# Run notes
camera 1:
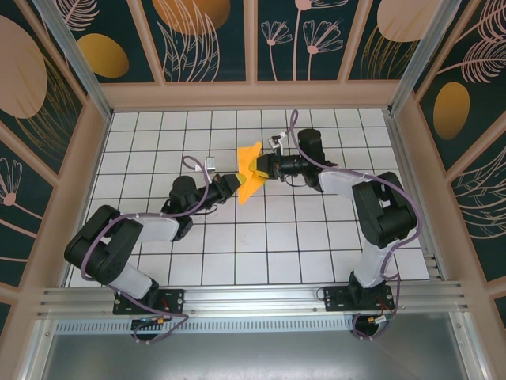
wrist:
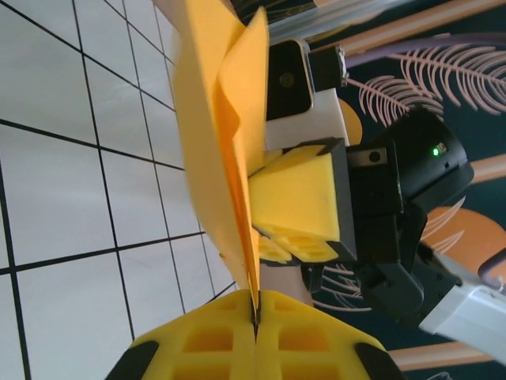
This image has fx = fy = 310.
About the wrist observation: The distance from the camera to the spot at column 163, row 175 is 414 millimetres.
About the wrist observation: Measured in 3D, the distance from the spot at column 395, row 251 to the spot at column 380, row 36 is 703 millimetres.
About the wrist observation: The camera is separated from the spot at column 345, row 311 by 683 millimetres.
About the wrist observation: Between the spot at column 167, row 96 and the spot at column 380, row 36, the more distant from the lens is the spot at column 380, row 36.
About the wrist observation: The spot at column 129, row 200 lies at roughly 329 millimetres from the camera.
